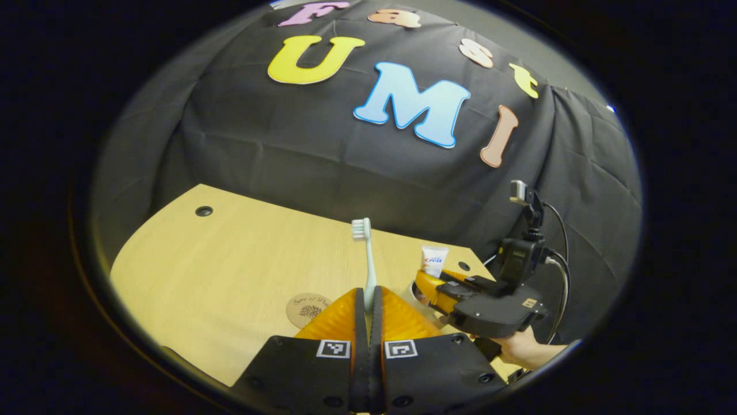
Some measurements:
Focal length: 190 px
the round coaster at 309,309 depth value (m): 0.279
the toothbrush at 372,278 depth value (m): 0.144
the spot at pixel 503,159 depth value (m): 0.678
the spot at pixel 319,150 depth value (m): 0.647
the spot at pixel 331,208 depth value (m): 0.767
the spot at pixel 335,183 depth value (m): 0.718
